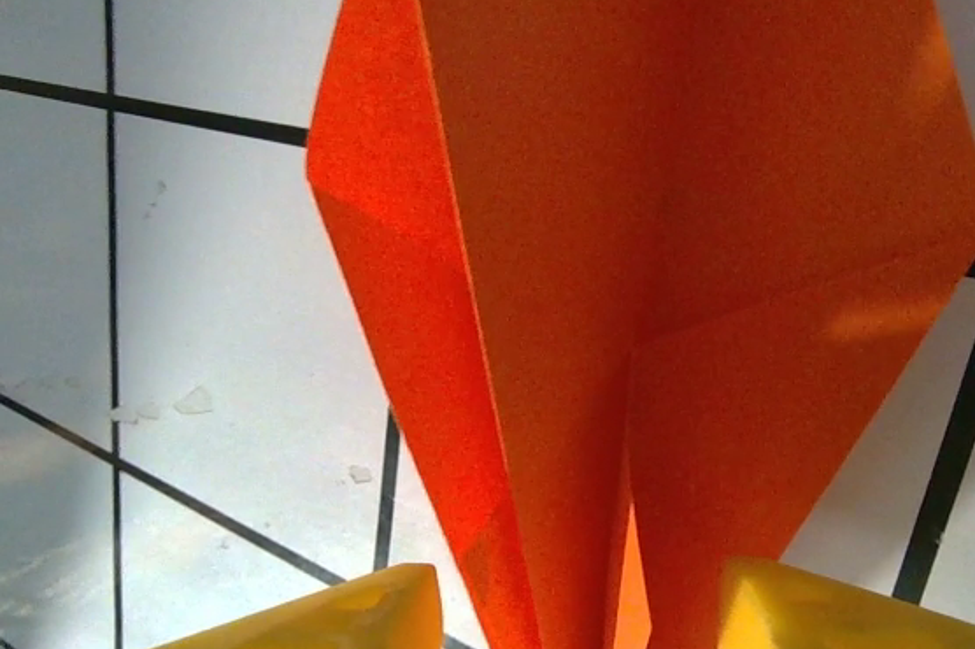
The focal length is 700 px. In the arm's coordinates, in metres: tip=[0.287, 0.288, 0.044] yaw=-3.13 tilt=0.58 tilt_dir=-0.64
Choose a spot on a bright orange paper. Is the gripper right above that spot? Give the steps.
Bright orange paper: at (649, 413)
Spot straight below the gripper: (661, 516)
Gap right in the image ≈ 0.007 m
Gap up in the image ≈ 0.024 m
Image right, in the arm's axes = (cos(yaw), sin(yaw)) = (cos(-3.13), sin(-3.13)) = (-1.000, -0.012)
Image up, in the arm's axes = (-sin(yaw), cos(yaw)) = (0.012, -1.000)
Move = gap right × image right + gap up × image up = 0.007 × (-1.000, -0.012) + 0.024 × (0.012, -1.000) = (-0.007, -0.024) m
Target = tip + move = (0.287, 0.288) + (-0.007, -0.024) = (0.280, 0.264) m
Length of the move = √((-0.007)² + (-0.024)²) = 0.025 m
Lined up (within 0.02 m)? 0.025 ≥ 0.02, so no
